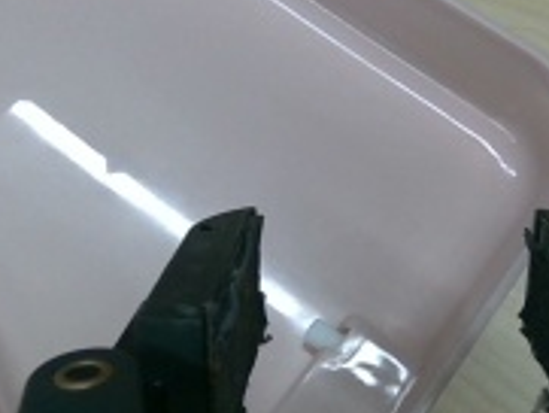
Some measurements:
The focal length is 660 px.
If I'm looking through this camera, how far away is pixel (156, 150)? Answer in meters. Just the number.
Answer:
0.259
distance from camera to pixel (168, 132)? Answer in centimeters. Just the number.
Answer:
26.1
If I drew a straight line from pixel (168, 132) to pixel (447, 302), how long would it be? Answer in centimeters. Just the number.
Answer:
12.4
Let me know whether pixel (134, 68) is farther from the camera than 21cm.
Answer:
yes
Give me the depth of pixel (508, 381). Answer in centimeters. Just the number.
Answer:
22.0
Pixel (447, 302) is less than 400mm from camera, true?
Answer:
yes
